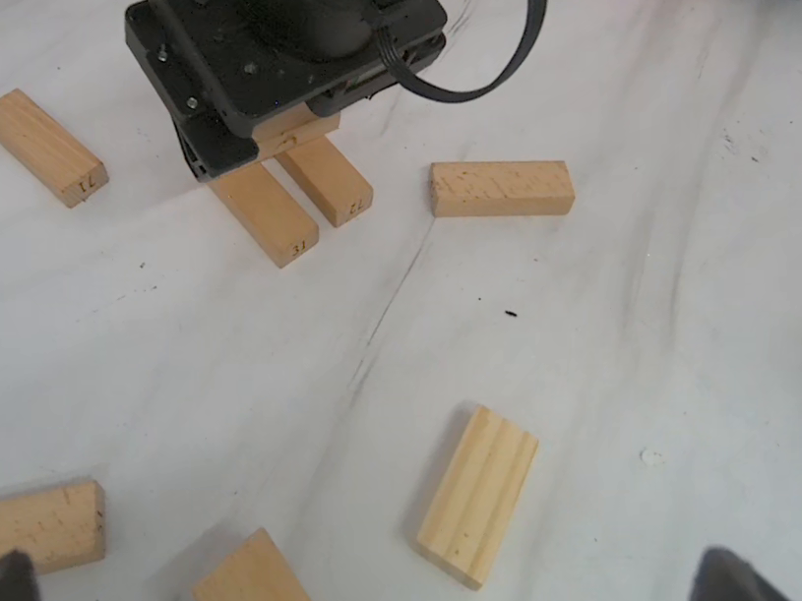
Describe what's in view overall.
Several wooden blocks are scattered on a pale, streaky surface, a few of them with numbers on their ends. A black mechanical device with a black cable or strap reaches in from the top, over some of the blocks. Blurry dark tips show at the bottom corners.
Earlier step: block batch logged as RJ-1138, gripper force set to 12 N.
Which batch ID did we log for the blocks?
RJ-1138
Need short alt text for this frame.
Wooden blocks scattered on a pale surface beneath a black device
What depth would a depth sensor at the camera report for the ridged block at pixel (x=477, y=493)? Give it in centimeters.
26.3 centimetres
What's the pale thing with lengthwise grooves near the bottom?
It's a light wooden block with a grooved top.
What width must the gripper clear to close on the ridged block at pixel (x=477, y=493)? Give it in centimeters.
3.1 centimetres
